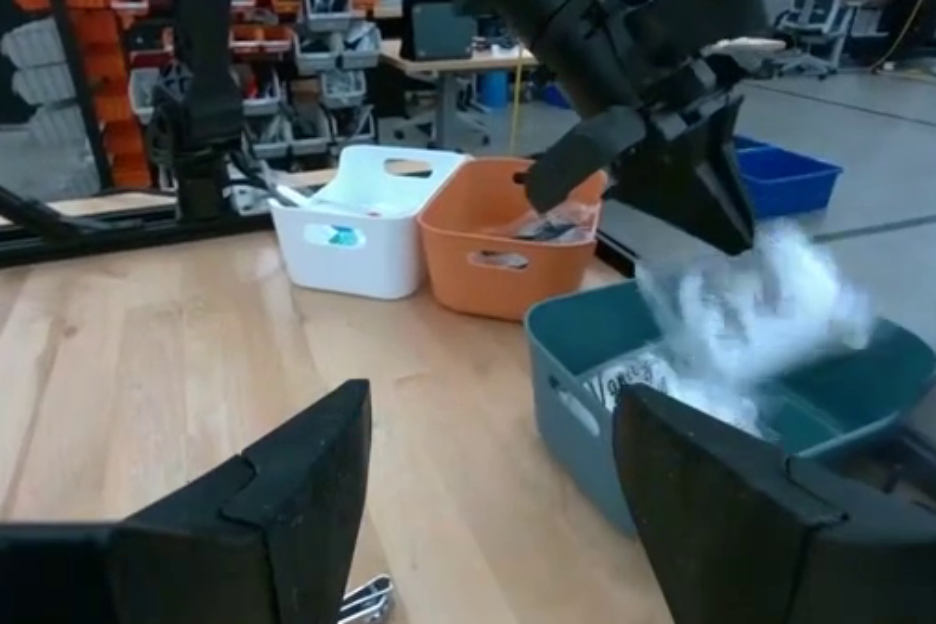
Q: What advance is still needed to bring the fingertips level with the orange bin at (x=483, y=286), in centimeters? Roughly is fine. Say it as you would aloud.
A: Thirty-six centimetres
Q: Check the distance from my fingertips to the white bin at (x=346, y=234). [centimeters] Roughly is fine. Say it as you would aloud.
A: Forty-one centimetres
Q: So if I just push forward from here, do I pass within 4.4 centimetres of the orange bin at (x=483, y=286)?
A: No
